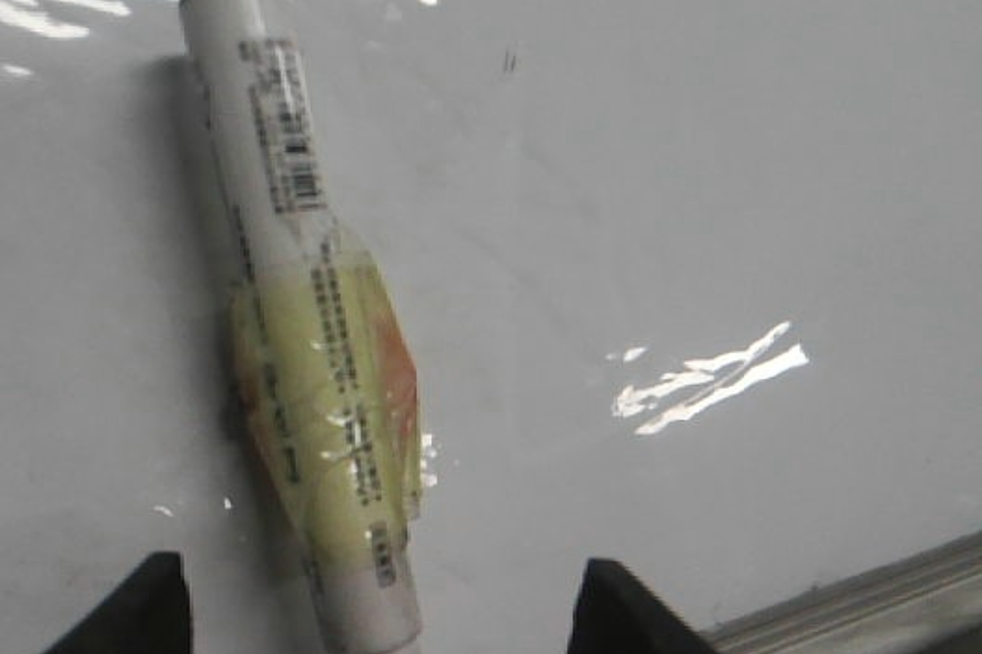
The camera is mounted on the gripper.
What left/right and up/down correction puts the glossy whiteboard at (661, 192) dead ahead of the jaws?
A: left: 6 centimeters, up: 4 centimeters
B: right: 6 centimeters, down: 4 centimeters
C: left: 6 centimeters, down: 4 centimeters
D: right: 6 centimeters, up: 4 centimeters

D

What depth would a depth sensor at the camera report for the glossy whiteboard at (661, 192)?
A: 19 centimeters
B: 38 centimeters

A

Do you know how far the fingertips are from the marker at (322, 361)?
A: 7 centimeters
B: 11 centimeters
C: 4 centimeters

C

